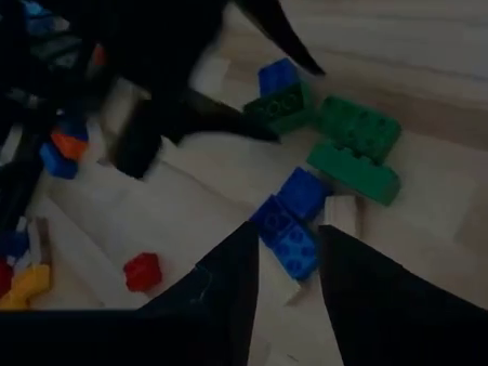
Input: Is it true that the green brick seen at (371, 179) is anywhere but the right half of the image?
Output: No
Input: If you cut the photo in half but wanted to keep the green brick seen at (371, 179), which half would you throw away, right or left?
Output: Left
